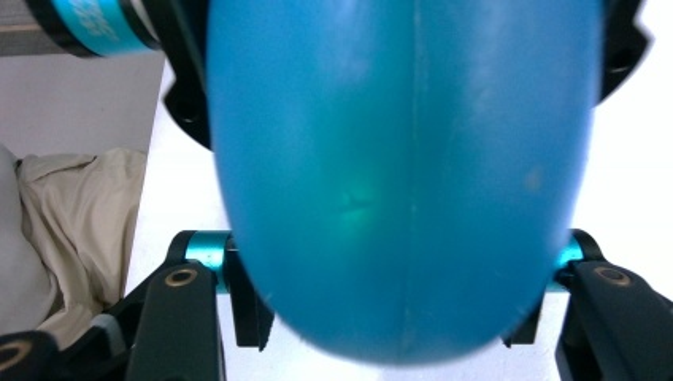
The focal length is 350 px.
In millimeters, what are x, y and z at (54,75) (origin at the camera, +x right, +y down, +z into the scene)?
(-749, -310, 914)

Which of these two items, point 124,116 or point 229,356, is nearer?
point 229,356

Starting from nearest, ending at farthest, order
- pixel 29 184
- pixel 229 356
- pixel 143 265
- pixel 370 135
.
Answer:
1. pixel 370 135
2. pixel 229 356
3. pixel 143 265
4. pixel 29 184

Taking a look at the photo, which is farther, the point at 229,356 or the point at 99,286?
the point at 99,286

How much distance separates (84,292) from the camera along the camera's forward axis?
0.337 m

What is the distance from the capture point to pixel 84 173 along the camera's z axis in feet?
1.173

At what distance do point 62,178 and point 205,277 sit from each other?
386 millimetres

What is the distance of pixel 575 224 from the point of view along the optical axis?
0.206m

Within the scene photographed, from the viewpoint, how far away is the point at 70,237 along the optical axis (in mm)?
338

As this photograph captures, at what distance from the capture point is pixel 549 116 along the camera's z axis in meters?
0.040

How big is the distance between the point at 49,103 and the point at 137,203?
79.0 cm

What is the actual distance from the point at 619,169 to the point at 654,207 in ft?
0.093

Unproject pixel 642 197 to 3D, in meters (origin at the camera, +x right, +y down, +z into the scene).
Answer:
(0.187, 0.004, 0.208)

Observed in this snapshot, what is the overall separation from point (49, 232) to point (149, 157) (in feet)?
0.605

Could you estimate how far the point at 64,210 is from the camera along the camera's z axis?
33.9 cm

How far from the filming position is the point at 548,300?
0.192m

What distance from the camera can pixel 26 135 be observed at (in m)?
0.839

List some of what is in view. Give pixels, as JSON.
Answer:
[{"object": "bottle", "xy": [405, 181]}]
